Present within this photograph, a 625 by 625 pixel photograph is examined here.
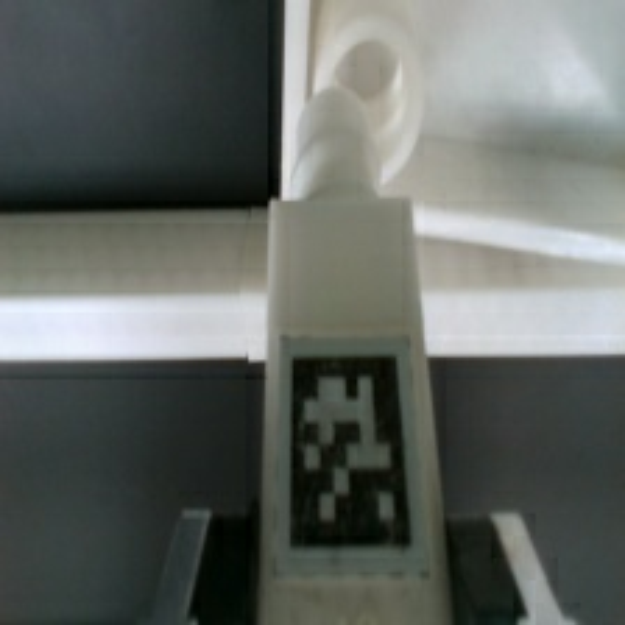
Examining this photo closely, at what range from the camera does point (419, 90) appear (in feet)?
0.460

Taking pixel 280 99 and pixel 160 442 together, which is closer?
pixel 280 99

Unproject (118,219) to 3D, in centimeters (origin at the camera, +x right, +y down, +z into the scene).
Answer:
(-8.1, -2.0, 18.1)

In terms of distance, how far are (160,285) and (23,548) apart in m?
0.220

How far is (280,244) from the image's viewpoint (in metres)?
0.082

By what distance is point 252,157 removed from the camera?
0.172m

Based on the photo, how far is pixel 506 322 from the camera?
162 millimetres

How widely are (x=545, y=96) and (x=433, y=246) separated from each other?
4.8 centimetres

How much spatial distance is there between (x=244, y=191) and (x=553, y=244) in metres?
0.113

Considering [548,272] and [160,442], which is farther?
[160,442]

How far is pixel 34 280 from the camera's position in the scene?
0.551 feet

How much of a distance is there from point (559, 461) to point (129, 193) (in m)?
0.236

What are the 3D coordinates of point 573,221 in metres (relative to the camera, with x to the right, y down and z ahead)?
(0.085, -0.016, 0.146)

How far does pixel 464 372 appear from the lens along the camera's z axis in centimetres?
22.1

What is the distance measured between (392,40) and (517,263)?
69mm

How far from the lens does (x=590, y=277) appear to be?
0.521ft

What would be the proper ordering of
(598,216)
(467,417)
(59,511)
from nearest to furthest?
(598,216) → (467,417) → (59,511)

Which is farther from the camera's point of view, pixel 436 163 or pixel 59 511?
pixel 59 511

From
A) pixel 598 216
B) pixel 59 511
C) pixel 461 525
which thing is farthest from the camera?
pixel 59 511

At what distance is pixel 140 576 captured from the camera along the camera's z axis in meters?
0.314

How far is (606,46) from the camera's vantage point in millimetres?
149

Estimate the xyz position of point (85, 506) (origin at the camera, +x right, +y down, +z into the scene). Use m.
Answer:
(-0.146, 0.070, 0.278)

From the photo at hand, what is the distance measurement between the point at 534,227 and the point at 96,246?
161 millimetres
